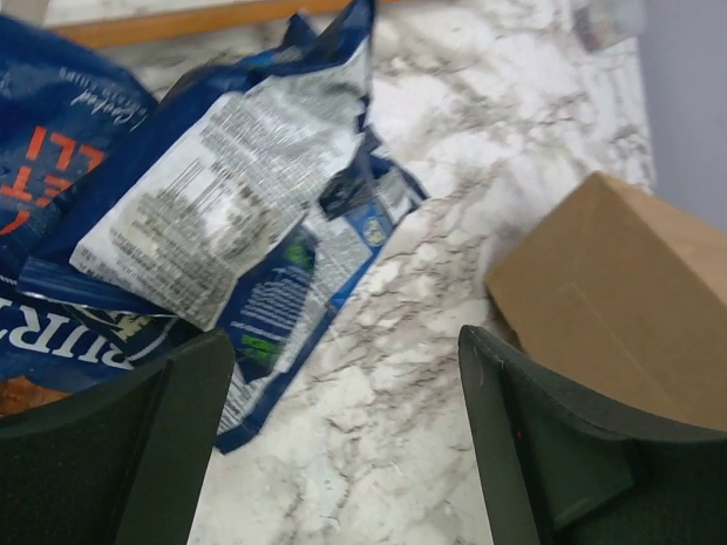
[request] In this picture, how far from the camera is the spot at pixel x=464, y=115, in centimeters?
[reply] Somewhere near 39.5 centimeters.
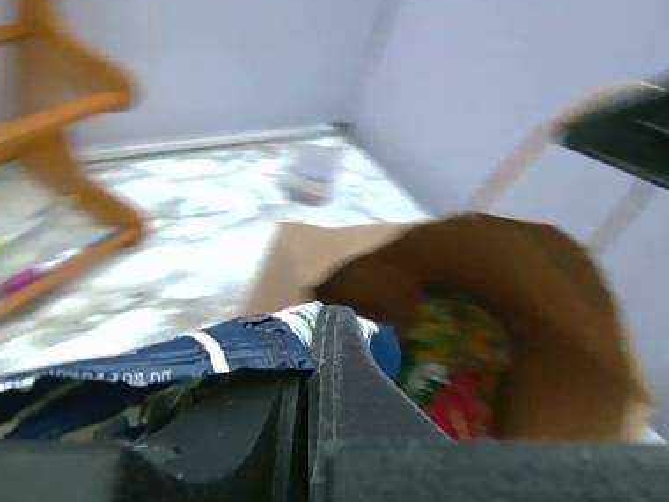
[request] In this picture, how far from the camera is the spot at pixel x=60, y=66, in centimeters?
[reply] Somewhere near 63.9 centimeters.
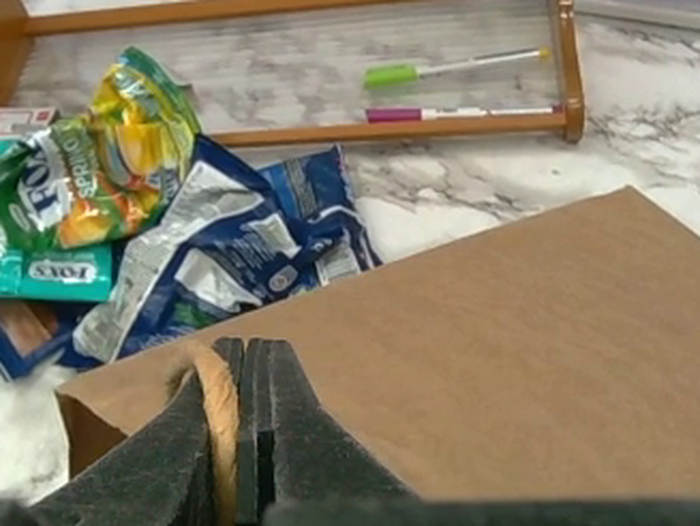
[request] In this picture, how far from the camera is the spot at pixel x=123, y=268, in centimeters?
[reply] Somewhere near 51.7 centimeters.
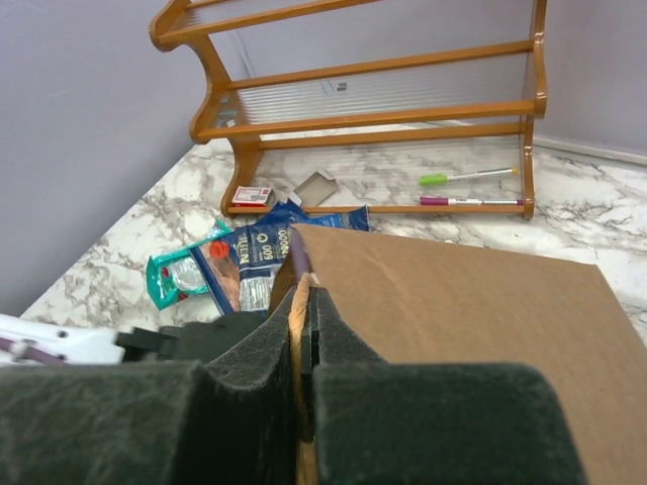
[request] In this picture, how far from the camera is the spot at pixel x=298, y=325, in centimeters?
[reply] Somewhere near 10.1 centimeters.
